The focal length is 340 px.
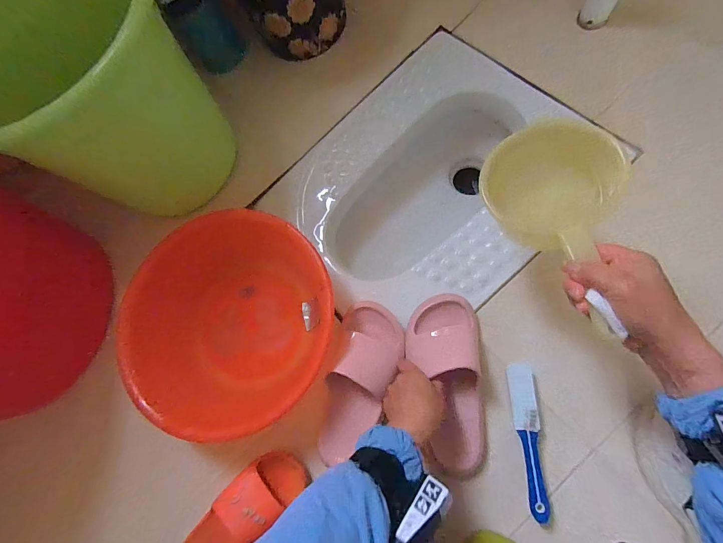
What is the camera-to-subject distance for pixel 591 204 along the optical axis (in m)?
0.405

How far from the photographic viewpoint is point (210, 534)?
0.482 meters

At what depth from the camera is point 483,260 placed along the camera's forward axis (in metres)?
0.559

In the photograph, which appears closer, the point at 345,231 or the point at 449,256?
the point at 449,256

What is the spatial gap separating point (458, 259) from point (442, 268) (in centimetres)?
3.2

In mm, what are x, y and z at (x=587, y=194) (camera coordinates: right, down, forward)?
(272, -93, 408)

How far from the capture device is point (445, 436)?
48.1 cm

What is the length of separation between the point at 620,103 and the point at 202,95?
0.813 meters

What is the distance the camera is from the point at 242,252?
1.973 ft

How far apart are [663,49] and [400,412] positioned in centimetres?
75.2

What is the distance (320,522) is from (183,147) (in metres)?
0.667

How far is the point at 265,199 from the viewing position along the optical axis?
2.264 feet

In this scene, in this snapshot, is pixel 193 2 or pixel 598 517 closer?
pixel 598 517

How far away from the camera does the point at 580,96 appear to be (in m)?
0.709

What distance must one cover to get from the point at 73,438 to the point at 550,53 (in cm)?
125.2

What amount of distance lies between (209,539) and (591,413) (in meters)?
0.567

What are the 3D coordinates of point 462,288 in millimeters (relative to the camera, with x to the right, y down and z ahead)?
(165, 28, 556)

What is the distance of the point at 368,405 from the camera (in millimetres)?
514

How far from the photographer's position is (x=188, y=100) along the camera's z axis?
2.085ft

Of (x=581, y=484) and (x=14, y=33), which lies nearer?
(x=581, y=484)

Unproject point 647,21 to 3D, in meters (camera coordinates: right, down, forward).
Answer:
(0.494, -0.431, 0.584)
